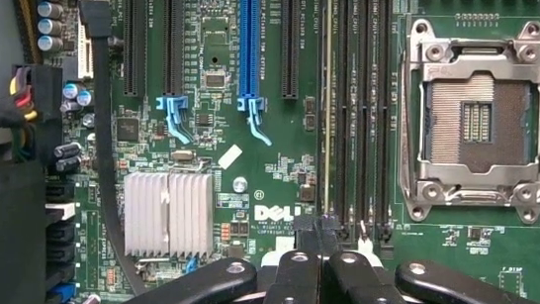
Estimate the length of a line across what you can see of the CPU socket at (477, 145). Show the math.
Physical size ~ 8.3 cm
Edge pixels: (476, 205), (479, 40)
Size in the image = sqrt((479 - 476)**2 + (205 - 40)**2) = 165 px
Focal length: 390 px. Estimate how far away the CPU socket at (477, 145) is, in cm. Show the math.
Distance from the camera = focal length * physical size / size in the image = 390 * 8.3 / 165 = 19.6 cm
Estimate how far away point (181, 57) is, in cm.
20.6
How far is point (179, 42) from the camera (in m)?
0.20
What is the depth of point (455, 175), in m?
0.20
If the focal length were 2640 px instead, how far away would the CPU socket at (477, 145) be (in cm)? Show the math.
Distance from the camera = focal length * physical size / size in the image = 2640 * 8.3 / 165 = 132.8 cm
